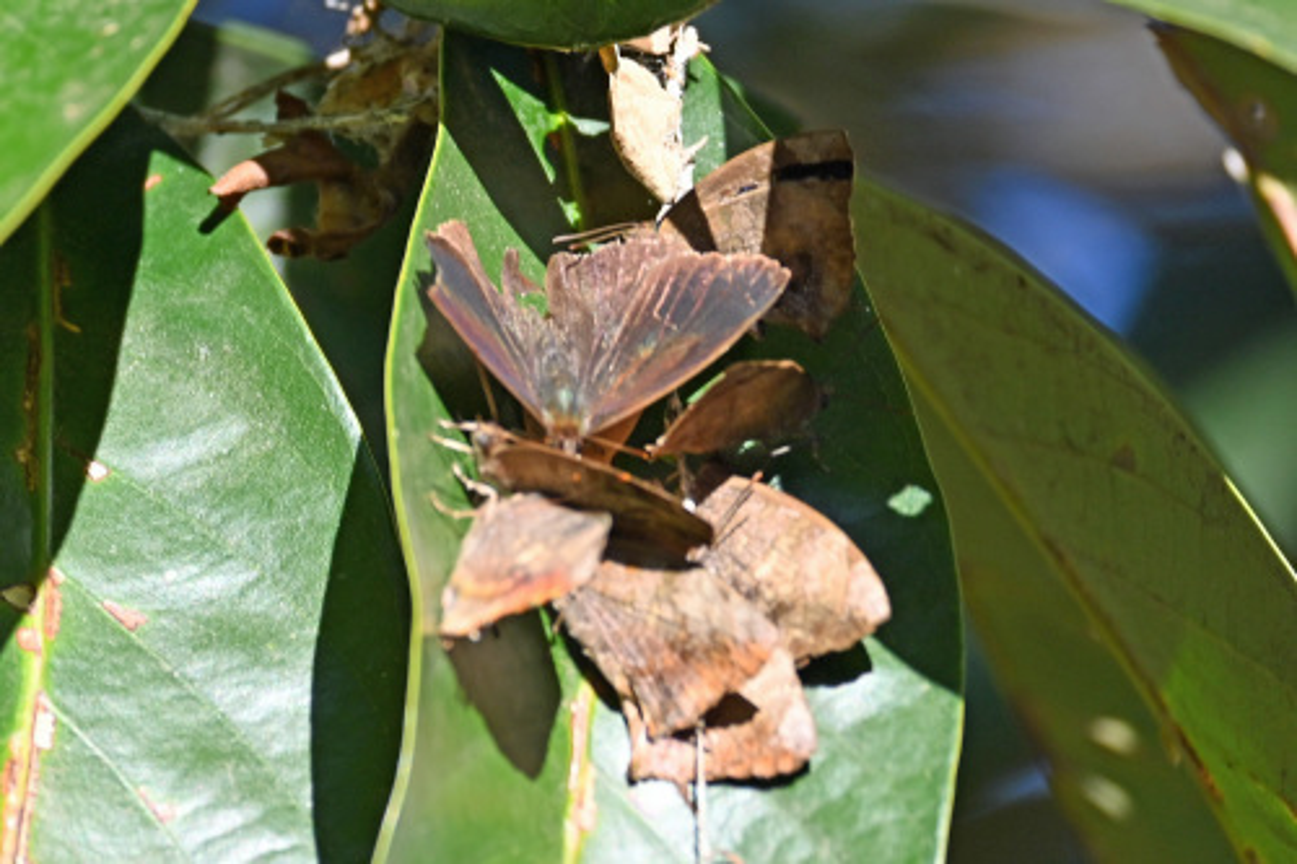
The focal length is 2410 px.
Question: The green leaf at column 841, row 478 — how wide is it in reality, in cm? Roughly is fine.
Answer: About 9 cm, judging by the image.

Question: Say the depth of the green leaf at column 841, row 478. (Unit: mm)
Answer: Roughly 429 mm.

